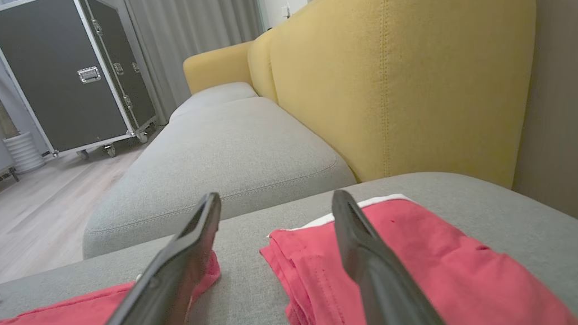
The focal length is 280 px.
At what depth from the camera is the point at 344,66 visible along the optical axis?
0.543 m

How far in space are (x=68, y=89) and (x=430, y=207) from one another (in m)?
2.674

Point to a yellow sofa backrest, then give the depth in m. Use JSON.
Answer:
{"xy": [390, 66], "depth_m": 0.448}

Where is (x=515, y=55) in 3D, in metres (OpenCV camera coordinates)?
(0.365, -0.172, 0.461)

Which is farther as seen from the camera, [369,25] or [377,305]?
[369,25]

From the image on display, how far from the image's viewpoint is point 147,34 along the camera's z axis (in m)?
3.026

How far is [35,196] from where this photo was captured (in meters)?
1.760

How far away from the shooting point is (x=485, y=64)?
1.493 ft

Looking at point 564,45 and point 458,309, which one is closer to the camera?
point 458,309

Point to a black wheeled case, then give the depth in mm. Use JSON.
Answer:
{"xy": [65, 66], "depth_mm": 2025}

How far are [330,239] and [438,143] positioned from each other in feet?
1.219

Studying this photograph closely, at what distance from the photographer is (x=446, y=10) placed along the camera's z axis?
16.51 inches

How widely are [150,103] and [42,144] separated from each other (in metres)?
1.346

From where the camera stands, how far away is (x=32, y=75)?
1.988 meters

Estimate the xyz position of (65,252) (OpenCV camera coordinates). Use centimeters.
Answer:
(-90.7, 36.6, 103.2)

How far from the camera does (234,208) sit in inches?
19.48

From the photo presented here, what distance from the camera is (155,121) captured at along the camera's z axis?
3218mm

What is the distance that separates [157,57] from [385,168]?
332.4 centimetres

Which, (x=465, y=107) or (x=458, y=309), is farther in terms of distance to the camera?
(x=465, y=107)
